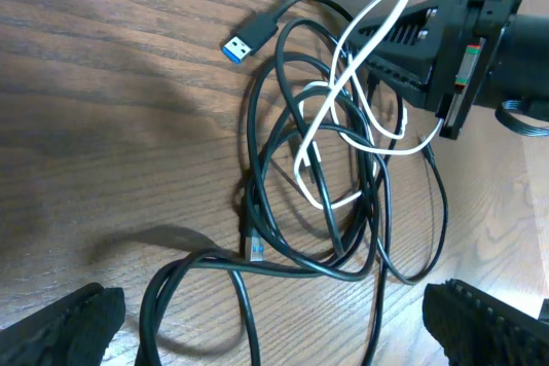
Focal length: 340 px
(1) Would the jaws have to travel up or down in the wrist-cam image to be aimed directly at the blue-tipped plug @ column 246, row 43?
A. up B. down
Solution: A
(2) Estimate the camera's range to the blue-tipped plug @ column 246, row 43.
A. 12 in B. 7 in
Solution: B
